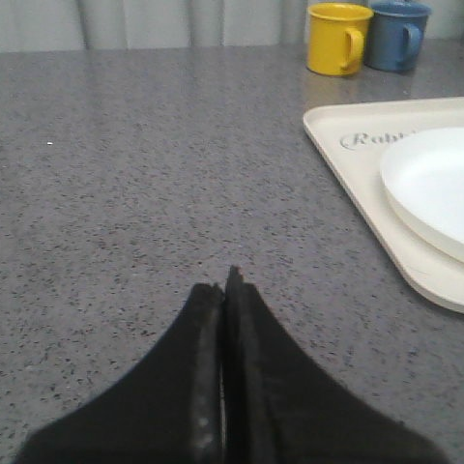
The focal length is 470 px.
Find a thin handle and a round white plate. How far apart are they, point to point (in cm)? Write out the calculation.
Thin handle: at (355, 36), depth ≈ 53.7 cm
Round white plate: at (460, 183), depth ≈ 36.6 cm
Offset across the image ≈ 17.9 cm
Depth offset = 53.7 - 36.6 = 17.1 cm
Straight-line distance = sqrt(offset across the image^2 + depth offset^2) = sqrt(17.9^2 + 17.1^2) = 24.8 cm
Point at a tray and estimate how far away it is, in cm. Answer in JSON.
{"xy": [351, 134], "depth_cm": 44.2}
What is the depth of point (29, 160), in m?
0.408
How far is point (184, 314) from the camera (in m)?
0.103
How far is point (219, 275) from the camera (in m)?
0.287
